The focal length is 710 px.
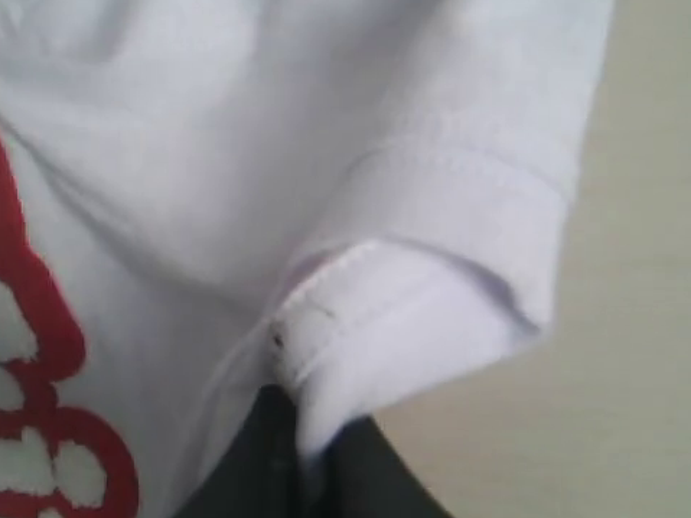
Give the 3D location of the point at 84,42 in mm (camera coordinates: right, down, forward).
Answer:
(-59, -49, 158)

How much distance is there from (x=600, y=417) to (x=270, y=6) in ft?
0.347

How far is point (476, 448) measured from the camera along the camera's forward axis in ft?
0.507

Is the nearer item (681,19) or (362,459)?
(362,459)

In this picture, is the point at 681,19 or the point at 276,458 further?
the point at 681,19

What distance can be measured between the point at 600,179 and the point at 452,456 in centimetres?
6.6

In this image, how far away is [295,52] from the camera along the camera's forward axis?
147mm

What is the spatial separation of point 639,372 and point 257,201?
3.23 inches

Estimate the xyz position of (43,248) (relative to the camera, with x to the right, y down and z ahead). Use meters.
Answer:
(-0.072, -0.002, 0.166)

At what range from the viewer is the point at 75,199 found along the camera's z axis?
16.0 centimetres

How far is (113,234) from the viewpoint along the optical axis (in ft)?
0.527

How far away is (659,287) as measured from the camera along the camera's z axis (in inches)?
5.27

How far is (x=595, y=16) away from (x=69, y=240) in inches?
4.77

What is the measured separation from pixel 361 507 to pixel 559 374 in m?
0.075

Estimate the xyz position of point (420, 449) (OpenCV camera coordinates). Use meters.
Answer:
(0.016, 0.042, 0.159)

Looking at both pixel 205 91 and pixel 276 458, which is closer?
pixel 276 458

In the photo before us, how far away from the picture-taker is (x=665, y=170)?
129 mm

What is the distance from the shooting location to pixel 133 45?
0.153 metres

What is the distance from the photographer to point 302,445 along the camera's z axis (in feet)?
0.322

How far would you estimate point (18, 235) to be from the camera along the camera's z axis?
0.544 ft
